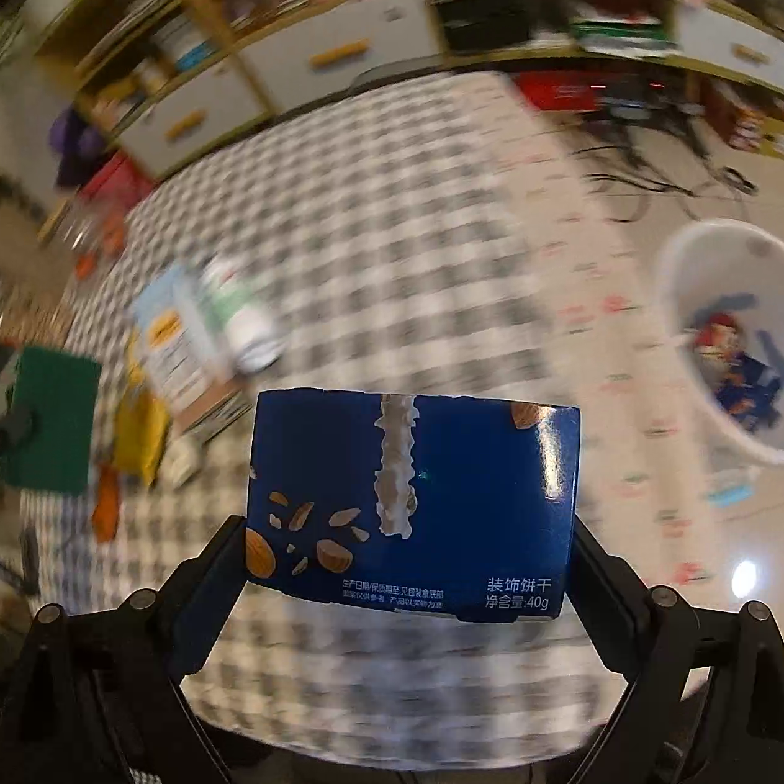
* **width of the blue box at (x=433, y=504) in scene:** 52 millimetres
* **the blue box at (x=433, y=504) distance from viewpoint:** 87 millimetres
